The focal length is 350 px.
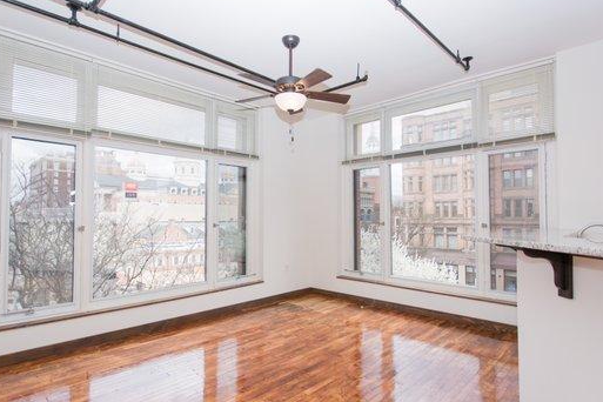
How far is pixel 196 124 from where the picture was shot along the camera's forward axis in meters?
4.74

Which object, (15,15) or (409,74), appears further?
(409,74)

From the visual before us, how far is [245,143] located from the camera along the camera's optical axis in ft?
17.3

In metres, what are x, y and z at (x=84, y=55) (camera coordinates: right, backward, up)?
(-2.32, -3.76, 1.55)

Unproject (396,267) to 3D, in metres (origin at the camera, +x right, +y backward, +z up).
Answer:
(1.43, -5.19, -1.00)

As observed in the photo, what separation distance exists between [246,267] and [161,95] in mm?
2663

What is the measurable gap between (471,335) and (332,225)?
2.67 meters

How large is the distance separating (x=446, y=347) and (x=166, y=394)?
107 inches

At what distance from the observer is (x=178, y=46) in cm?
325

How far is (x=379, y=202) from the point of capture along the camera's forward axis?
542 centimetres

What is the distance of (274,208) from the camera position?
563 centimetres

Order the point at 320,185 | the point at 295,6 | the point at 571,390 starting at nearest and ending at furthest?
1. the point at 571,390
2. the point at 295,6
3. the point at 320,185

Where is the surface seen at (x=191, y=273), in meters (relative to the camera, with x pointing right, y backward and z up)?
(-1.47, -4.64, -0.97)

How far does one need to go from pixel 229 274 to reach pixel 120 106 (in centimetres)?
262

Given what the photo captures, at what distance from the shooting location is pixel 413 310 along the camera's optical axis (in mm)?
4848

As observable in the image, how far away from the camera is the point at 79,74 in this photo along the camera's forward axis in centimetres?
374

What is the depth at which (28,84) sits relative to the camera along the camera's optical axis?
3434mm

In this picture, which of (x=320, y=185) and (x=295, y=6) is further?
(x=320, y=185)

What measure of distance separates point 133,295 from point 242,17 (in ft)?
10.7

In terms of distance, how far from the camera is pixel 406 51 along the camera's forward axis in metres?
3.73

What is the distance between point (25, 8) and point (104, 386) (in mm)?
2958

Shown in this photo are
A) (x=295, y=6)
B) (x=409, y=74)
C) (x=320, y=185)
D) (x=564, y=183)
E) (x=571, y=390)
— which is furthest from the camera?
(x=320, y=185)

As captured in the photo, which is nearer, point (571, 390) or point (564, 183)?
point (571, 390)
